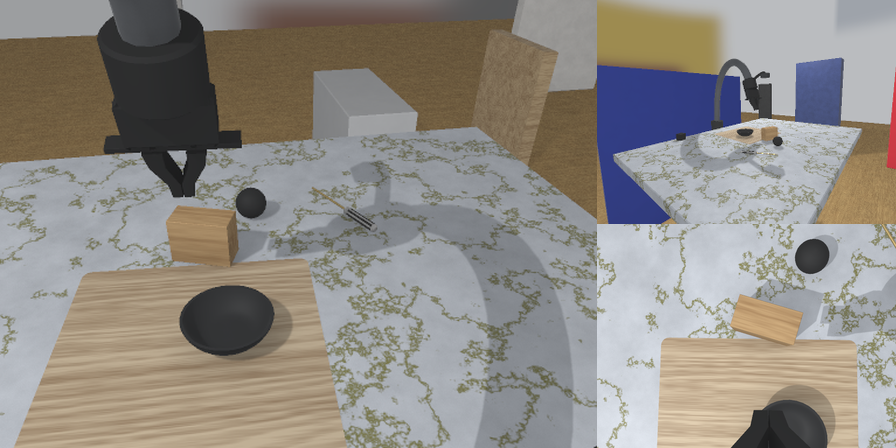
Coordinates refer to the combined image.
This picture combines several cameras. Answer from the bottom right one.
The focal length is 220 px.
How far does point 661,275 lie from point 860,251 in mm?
282

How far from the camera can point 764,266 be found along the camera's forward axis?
0.304m

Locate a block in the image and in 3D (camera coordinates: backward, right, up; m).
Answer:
(766,320), at (-0.240, 0.022, 0.017)

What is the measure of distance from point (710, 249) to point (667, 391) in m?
0.208

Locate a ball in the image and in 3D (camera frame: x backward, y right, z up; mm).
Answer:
[812,256], at (-261, 79, 96)

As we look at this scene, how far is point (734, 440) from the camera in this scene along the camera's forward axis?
0.291 meters

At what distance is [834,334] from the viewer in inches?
11.61

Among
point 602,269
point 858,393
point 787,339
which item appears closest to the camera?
point 787,339

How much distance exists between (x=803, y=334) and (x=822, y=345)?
0.030 m

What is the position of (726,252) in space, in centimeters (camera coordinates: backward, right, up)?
(-30.8, -2.8, 11.9)

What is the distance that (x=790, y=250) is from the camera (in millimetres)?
304

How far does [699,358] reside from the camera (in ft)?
0.981

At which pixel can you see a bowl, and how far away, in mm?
(803, 422), 284 mm

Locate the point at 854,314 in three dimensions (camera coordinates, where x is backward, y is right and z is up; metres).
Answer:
(-0.296, 0.148, 0.030)

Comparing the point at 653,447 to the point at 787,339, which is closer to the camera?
the point at 787,339

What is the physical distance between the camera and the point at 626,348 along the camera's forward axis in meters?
0.304

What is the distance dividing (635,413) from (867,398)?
1.034 ft

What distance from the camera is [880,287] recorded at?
0.297 m

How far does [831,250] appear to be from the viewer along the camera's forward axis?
0.302 meters

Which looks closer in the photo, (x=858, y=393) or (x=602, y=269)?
(x=858, y=393)
